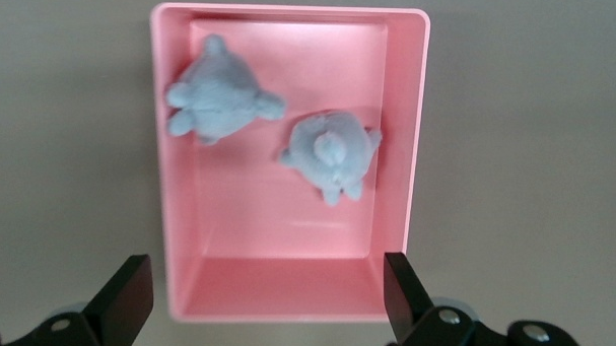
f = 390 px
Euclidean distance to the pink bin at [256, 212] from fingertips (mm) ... 331
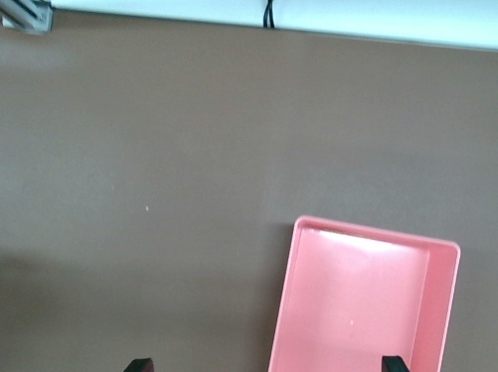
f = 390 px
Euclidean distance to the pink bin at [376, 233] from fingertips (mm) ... 443
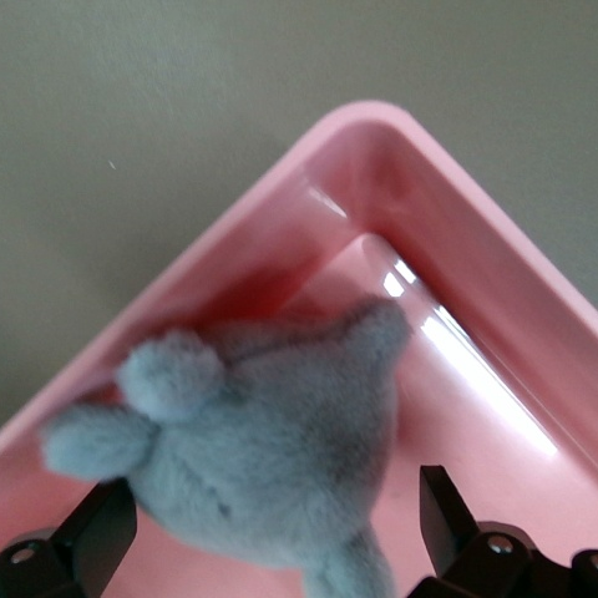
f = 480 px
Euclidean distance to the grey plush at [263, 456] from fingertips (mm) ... 39
